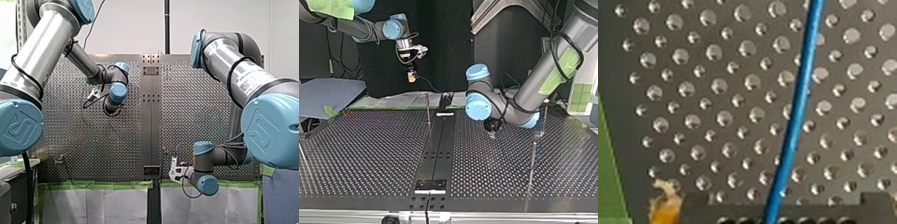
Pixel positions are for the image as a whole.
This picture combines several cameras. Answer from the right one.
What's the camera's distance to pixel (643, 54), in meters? 0.383 meters
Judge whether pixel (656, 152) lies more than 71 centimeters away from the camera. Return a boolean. false
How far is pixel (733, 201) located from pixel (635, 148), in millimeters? 69 millimeters
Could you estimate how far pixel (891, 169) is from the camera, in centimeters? 37.6 centimeters
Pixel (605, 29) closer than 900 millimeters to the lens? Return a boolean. true
